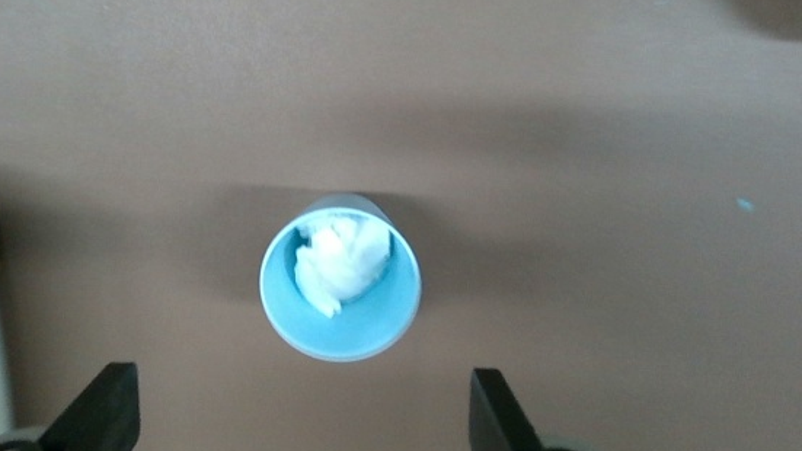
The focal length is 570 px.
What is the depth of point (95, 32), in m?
0.330
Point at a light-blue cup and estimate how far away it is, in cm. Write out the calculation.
Pixel: (373, 320)
Opposite edges: (279, 332), (401, 235)
Apparent size = √((401 - 279)² + (332 - 235)²) = 156 px
Actual size ≈ 8.8 cm
Distance = focal length · actual size / apparent size = 570 · 8.8 / 156 = 32.2 cm
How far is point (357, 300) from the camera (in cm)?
32.4
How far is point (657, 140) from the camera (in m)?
0.332
